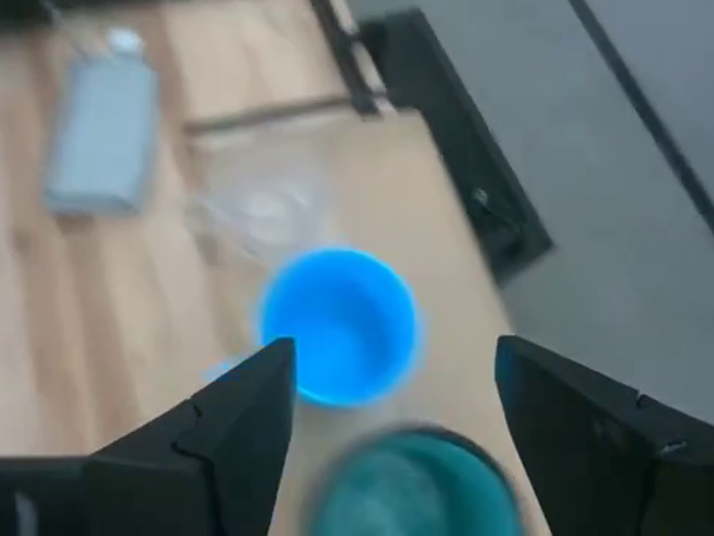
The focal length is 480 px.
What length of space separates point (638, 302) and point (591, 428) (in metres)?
1.696

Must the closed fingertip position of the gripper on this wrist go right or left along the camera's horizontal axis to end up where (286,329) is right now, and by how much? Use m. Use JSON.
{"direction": "left", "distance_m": 0.051}

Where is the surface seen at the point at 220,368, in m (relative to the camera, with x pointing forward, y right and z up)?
(0.475, -0.134, -0.099)

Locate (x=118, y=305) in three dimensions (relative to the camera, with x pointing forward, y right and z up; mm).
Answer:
(479, -239, -38)

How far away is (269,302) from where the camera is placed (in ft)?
0.858

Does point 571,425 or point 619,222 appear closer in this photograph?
point 571,425

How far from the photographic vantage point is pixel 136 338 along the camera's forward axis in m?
0.471

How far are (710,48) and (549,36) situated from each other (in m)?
0.730

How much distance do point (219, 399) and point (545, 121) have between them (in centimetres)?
188.9

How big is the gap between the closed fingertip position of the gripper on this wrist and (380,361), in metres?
0.182

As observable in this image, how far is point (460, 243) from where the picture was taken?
15.52 inches

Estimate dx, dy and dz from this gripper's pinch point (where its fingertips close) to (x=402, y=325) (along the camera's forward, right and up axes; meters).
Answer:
(0.165, 0.017, -0.013)

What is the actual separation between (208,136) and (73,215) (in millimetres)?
169

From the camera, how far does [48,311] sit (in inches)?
18.39

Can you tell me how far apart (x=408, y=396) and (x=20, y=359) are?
0.370 metres

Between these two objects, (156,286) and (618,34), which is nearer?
(156,286)

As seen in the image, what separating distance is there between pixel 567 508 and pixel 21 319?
524 millimetres

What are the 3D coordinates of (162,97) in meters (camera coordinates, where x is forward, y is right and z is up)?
(0.568, -0.230, 0.201)

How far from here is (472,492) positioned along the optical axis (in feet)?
1.042

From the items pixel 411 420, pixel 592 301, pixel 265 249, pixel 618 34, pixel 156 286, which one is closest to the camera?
pixel 411 420

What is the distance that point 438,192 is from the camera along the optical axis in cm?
40.9

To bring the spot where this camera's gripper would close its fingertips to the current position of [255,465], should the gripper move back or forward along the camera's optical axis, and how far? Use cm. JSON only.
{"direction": "back", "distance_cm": 3.4}

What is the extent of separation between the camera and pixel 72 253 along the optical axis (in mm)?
489

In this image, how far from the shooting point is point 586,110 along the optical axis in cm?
179.8

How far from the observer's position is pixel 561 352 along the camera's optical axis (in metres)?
1.424

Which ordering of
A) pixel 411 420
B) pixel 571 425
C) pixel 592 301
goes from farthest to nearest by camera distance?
pixel 592 301 → pixel 411 420 → pixel 571 425
